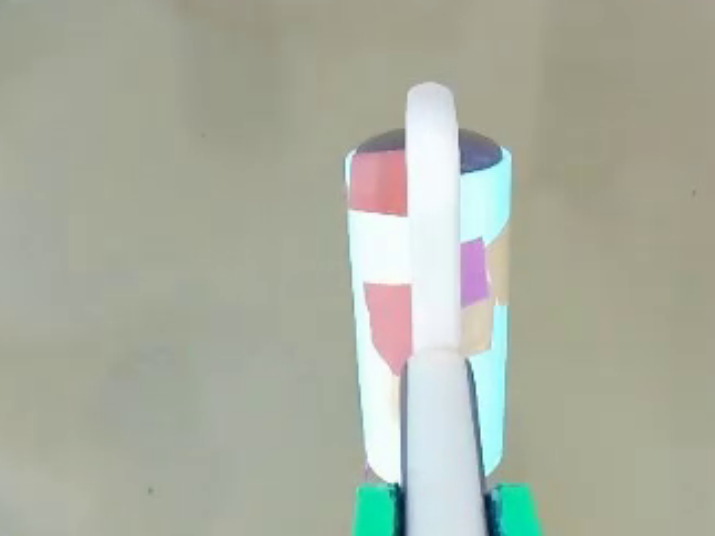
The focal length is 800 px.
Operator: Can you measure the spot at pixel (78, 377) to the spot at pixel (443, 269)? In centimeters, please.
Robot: The distance is about 37 cm.
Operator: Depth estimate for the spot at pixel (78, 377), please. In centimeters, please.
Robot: The depth is 49 cm.
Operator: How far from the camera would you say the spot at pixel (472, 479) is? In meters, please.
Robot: Maybe 0.14 m.
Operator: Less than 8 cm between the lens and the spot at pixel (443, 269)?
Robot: No
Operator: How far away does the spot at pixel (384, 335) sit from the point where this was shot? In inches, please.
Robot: It's 8 in away.
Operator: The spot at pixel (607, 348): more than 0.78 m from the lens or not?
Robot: No
